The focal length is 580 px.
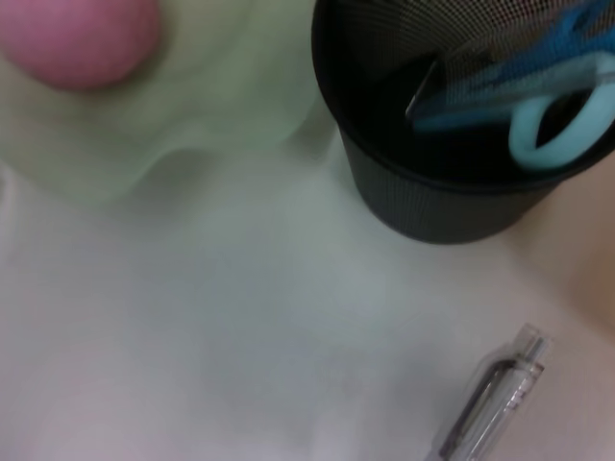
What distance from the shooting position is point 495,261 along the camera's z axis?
22.8cm

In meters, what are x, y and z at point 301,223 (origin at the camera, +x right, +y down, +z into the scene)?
(-0.005, -0.004, 0.242)

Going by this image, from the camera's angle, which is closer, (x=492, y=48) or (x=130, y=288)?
(x=492, y=48)

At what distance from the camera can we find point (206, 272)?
0.245 metres

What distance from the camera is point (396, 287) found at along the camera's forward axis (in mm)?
232

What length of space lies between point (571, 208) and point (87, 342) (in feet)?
0.668

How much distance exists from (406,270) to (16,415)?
175 mm

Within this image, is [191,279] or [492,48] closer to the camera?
[492,48]

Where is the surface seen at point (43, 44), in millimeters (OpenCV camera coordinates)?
(-99, -69, 216)

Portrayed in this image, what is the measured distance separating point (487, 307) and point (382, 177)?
0.100 metres

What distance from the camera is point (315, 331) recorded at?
0.234 m

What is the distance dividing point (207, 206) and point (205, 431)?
0.303 ft

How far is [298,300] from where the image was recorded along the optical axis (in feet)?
0.778

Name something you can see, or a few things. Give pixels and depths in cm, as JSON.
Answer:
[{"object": "pen", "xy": [488, 401], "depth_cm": 21.7}]

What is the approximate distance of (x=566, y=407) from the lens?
0.708 ft

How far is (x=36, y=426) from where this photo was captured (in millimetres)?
246

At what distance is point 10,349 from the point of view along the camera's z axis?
0.253m
